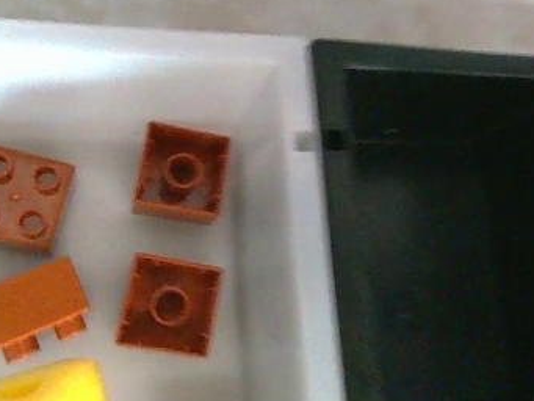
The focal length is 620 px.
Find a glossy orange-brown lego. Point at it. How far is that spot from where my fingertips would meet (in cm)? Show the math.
Where the fingertips would meet: pixel (325, 394), depth: about 9.4 cm
Glossy orange-brown lego: pixel (11, 204), depth: about 20.8 cm
Ahead = object depth - fingertip depth = 20.8 - 9.4 = 11.4 cm
Right of the fingertips: about -10.5 cm
Down from the fingertips: about -2.3 cm
Straight-line distance = sqrt(ahead^2 + right^2 + down^2) = sqrt(11.4^2 + (-10.5)^2 + (-2.3)^2) = 15.7 cm
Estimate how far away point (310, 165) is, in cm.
18.8
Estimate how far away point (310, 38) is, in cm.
29.0
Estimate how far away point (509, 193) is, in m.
0.276
